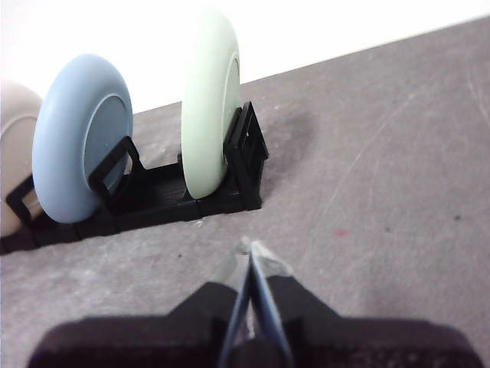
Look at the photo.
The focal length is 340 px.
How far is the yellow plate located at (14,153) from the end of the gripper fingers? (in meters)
The gap is 0.411 meters.
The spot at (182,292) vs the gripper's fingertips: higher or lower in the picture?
The spot at (182,292) is lower in the picture.
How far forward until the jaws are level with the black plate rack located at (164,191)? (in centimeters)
Around 31.0 centimeters to go.
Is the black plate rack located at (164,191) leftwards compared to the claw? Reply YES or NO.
YES
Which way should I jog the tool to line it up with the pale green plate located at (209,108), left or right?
left
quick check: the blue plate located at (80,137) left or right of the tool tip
Left, no doubt.
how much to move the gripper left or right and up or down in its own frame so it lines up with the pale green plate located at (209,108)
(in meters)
Move 0.035 meters left and 0.026 meters up.
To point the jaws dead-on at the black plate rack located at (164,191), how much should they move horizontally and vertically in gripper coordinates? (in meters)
Move 0.114 meters left and 0.104 meters down.
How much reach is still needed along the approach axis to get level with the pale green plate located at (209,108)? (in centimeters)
17.8 centimeters from the fingertips.
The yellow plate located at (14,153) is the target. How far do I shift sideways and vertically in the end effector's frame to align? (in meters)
Shift 0.287 meters left and 0.047 meters down.
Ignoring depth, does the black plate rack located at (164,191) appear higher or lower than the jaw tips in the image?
The black plate rack located at (164,191) is higher in the image.
